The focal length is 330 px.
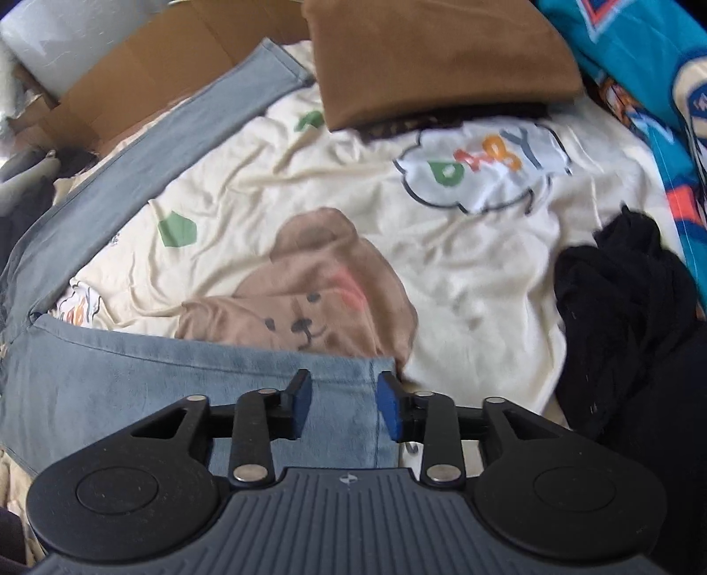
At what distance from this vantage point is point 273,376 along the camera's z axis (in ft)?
0.807

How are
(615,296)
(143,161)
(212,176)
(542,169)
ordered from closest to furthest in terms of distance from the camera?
(615,296) → (542,169) → (212,176) → (143,161)

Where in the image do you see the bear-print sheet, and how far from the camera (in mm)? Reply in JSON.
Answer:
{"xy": [309, 212], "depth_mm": 289}

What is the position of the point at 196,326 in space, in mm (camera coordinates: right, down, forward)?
(-147, 22, 279)

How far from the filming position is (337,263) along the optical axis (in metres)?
0.255

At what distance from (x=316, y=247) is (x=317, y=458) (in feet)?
0.565

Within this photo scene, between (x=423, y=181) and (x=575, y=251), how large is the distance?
0.463ft

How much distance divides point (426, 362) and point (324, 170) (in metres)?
0.210

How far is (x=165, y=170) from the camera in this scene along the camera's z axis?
16.41 inches

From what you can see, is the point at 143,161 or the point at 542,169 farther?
the point at 143,161

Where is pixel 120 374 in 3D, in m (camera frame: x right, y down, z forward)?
(-0.254, 0.077, 0.283)

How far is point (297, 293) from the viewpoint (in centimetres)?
26.9

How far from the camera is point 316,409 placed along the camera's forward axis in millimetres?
231

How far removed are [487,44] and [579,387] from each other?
1.067ft

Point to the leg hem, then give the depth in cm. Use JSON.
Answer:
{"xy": [362, 369], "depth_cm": 22.6}

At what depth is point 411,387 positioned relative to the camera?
0.219 metres

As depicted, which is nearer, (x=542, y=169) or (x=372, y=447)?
(x=372, y=447)

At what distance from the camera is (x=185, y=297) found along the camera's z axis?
295 millimetres

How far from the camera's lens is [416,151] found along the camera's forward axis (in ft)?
0.941
